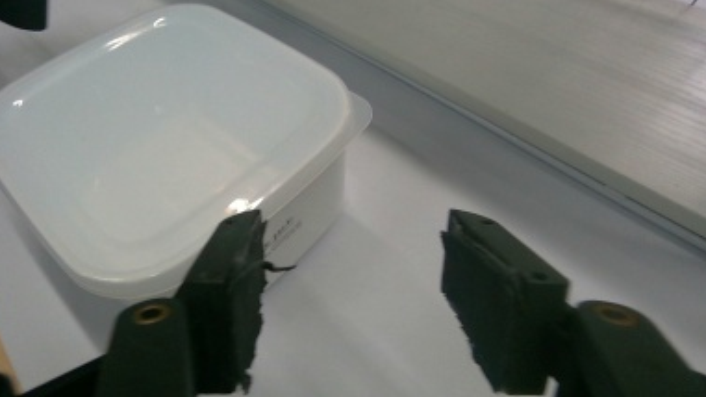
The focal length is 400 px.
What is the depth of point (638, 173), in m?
0.179
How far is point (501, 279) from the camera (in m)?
0.074
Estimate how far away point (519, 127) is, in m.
0.201
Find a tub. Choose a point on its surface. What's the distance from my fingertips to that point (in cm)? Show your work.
Where the fingertips would meet: at (351, 242), depth ~ 11.2 cm
Tub: at (169, 136), depth ~ 14.4 cm
Forward = object depth - fingertip depth = 14.4 - 11.2 = 3.2 cm
Right of the fingertips ~ -6.3 cm
Down from the fingertips ~ -3.6 cm
Distance = sqrt(forward**2 + right**2 + down**2) = sqrt(3.2**2 + (-6.3)**2 + (-3.6)**2) = 7.9 cm
